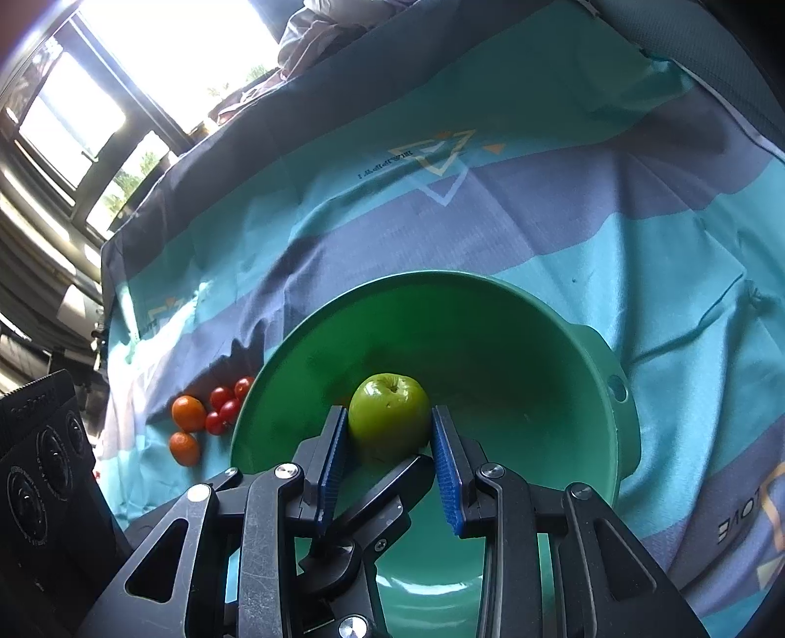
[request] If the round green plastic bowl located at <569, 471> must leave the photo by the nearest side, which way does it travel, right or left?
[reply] right
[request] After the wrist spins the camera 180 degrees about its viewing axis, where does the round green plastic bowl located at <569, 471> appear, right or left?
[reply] left
